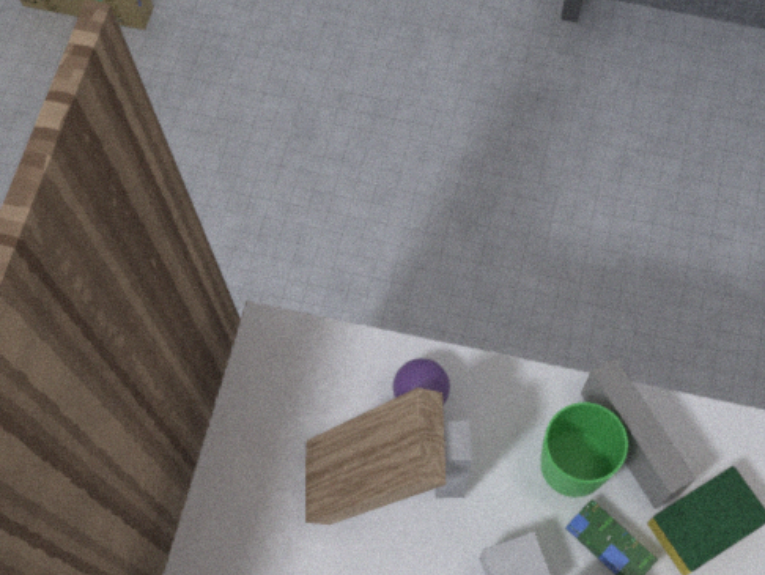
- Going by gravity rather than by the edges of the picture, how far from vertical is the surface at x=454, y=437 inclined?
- 90 degrees
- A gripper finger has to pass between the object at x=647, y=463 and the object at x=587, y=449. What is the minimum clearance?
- 0.008 m
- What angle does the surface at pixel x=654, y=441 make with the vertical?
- 90 degrees
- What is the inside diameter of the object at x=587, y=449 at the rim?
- 0.085 m
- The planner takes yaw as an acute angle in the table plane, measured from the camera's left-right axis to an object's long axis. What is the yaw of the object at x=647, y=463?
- 62 degrees
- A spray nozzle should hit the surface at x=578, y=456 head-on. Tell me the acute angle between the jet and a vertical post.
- 0 degrees
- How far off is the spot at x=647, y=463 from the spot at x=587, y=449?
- 0.091 m
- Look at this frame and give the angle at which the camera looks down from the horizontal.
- 66 degrees
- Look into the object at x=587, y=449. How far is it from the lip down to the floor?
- 0.088 m
